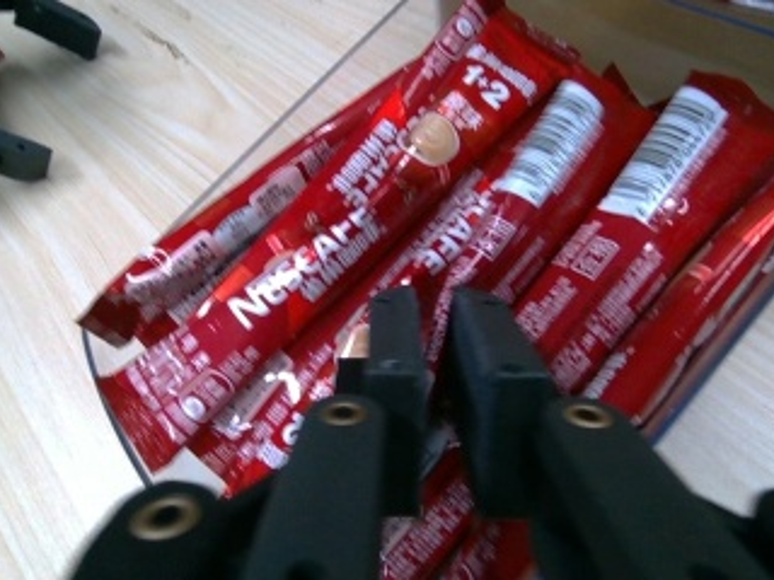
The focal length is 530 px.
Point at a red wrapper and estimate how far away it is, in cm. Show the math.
Position in the image: (700, 163)
Opposite edges: (605, 198), (682, 260)
Span in the image = √((682 − 605)² + (260 − 198)²) = 99 px
Actual span ≈ 2.0 cm
Depth = focal length × actual span ÷ span in the image = 530 × 2.0 ÷ 99 = 10.7 cm
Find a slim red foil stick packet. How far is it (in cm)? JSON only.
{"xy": [632, 383], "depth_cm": 9.7}
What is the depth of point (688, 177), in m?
0.11
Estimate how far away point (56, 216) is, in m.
0.24
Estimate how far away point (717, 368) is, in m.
0.16
